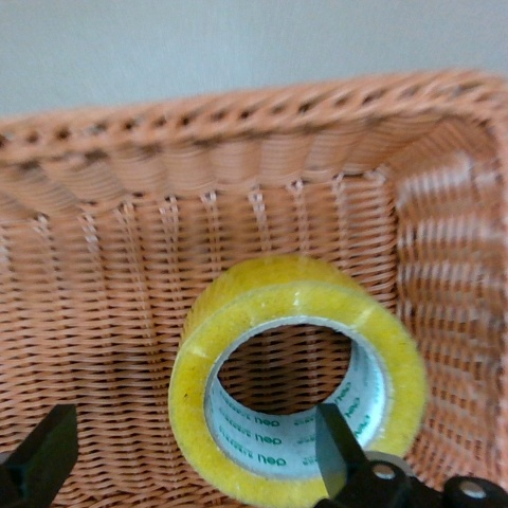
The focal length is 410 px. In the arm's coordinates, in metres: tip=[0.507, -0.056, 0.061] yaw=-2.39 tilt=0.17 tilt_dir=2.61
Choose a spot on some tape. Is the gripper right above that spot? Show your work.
Tape: pixel (256, 455)
Going straight down, the gripper lands at: (197, 405)
Gap right in the image ≈ 0.026 m
Gap up in the image ≈ -0.038 m
Image right, in the arm's axes = (cos(yaw), sin(yaw)) = (cos(-2.39), sin(-2.39)) = (-0.731, -0.683)
Image up, in the arm's axes = (-sin(yaw), cos(yaw)) = (0.683, -0.731)
Move = gap right × image right + gap up × image up = 0.026 × (-0.731, -0.683) + (-0.038) × (0.683, -0.731) = (-0.045, 0.010) m
Goal = tip + move = (0.507, -0.056) + (-0.045, 0.010) = (0.462, -0.046) m
Distance to move = √((-0.045)² + 0.010²) = 0.046 m
Lined up (within 0.02 m)? 0.046 ≥ 0.02, so no
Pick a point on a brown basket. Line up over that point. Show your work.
Brown basket: pixel (54, 242)
Going straight down, the gripper lands at: (197, 405)
Gap right in the image ≈ -0.071 m
Gap up in the image ≈ 0.059 m
Image right, in the arm's axes = (cos(yaw), sin(yaw)) = (cos(-2.39), sin(-2.39)) = (-0.731, -0.683)
Image up, in the arm's axes = (-sin(yaw), cos(yaw)) = (0.683, -0.731)
Move = gap right × image right + gap up × image up = -0.071 × (-0.731, -0.683) + 0.059 × (0.683, -0.731) = (0.092, 0.005) m
Goal = tip + move = (0.507, -0.056) + (0.092, 0.005) = (0.599, -0.051) m
Distance to move = √(0.092² + 0.005²) = 0.092 m
Lined up to begin with (within 0.02 m)? 0.092 ≥ 0.02, so no
